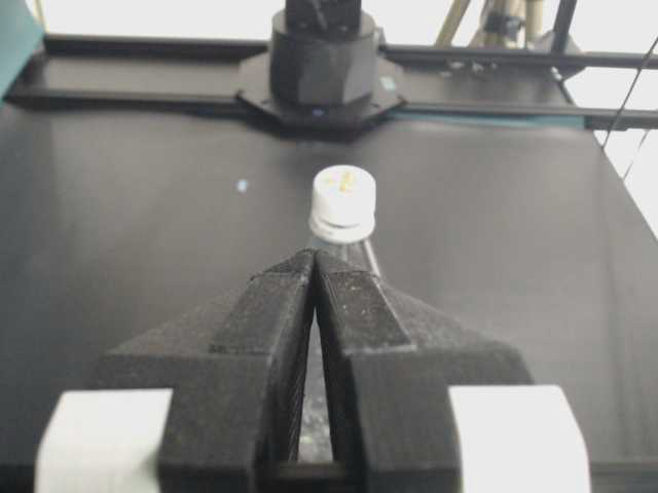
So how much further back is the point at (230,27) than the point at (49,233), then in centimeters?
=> 43.5 cm
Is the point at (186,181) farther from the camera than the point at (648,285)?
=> yes
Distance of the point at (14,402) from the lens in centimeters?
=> 38.9 cm
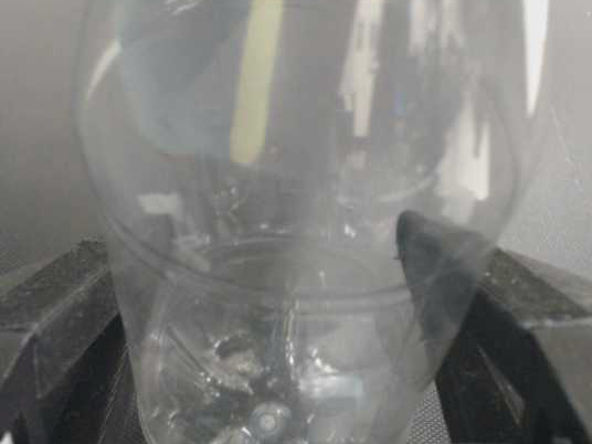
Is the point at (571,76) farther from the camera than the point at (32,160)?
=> yes
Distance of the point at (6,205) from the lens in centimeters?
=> 17.9 cm
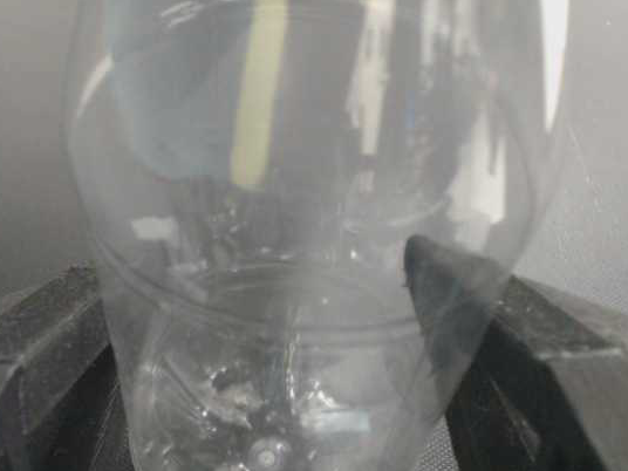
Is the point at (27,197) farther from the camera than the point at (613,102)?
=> no
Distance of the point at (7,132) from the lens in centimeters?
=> 19.2 cm
